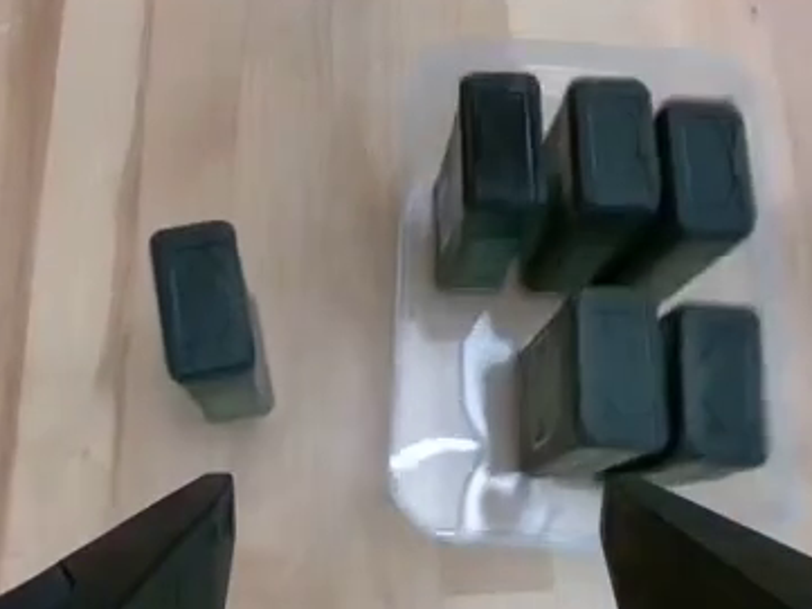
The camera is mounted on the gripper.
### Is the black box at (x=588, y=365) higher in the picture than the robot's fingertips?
Yes.

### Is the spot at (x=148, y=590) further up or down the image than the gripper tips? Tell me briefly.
The spot at (x=148, y=590) is further down in the image.

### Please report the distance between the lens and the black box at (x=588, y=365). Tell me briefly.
24.7 cm from the camera.

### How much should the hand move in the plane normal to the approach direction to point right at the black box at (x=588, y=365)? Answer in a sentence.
Aligning the claw with the black box at (x=588, y=365) in the gripper's own frame takes 7.1 cm right and 2.8 cm down.

